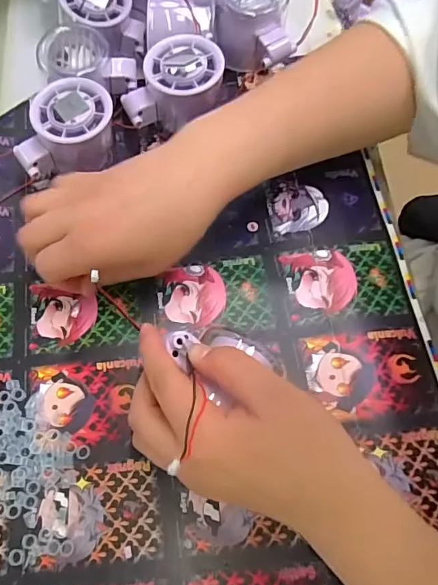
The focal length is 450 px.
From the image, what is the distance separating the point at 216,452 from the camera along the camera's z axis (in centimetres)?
20.8

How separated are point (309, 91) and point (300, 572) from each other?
289 millimetres

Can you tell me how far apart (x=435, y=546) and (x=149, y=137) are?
336 millimetres

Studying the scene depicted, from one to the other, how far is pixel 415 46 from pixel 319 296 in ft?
0.535

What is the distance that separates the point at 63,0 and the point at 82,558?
1.339ft

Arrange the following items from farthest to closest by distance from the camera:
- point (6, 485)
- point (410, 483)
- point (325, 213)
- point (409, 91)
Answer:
point (325, 213) > point (409, 91) > point (410, 483) > point (6, 485)

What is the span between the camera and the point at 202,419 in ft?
0.708

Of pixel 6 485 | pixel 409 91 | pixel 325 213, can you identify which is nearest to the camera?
pixel 6 485

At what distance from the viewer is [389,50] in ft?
1.025

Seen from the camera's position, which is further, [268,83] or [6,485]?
[268,83]

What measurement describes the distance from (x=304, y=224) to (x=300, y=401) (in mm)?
170

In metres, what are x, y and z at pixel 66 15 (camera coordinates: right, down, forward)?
(-0.123, -0.217, 0.356)

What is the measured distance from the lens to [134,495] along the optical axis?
0.876 ft

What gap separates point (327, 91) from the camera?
30.7 centimetres

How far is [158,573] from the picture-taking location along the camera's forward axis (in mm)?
249

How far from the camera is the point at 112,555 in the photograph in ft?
0.819

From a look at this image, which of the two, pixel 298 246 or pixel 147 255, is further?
pixel 298 246

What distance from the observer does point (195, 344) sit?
247 millimetres

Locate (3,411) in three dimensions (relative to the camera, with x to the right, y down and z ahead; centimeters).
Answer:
(-14.3, 7.9, 27.5)

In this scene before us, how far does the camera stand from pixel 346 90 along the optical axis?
30.8cm

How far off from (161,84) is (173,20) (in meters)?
0.076

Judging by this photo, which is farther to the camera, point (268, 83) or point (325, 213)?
point (325, 213)

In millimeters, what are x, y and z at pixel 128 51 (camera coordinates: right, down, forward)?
(-82, -206, 397)
